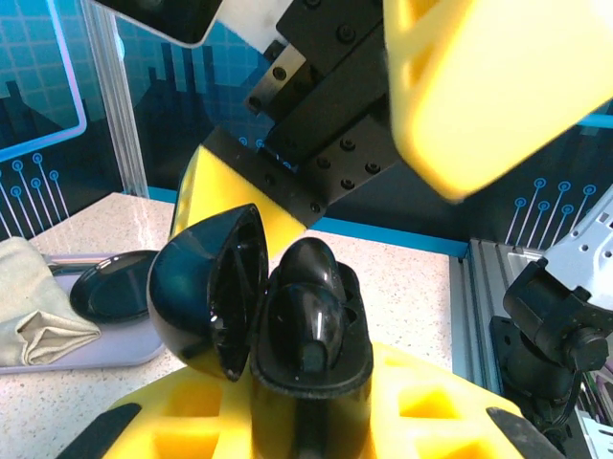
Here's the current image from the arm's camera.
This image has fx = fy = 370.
Input: If you measured from the camera, how much farther would pixel x=183, y=139 be than pixel x=75, y=239, in cm?
Output: 12.9 centimeters
Input: Tell me the distance from the camera to pixel x=51, y=115. (in cm)
Output: 64.5 centimeters
Input: Estimate depth: pixel x=427, y=33. (in cm)
Output: 5.4 centimeters
Input: Estimate how far from the lens pixel x=122, y=102 is. (in cm)
Output: 75.1 centimeters
Input: What is the Euclidean distance between pixel x=183, y=139 and pixel x=51, y=115, in cm?
Output: 23.1 centimeters
Input: From the camera, how far is pixel x=586, y=401, in cm?
Output: 40.8 centimeters
Input: What depth would a depth sensor at the camera report for pixel x=64, y=406, in cm?
Output: 38.2 centimeters
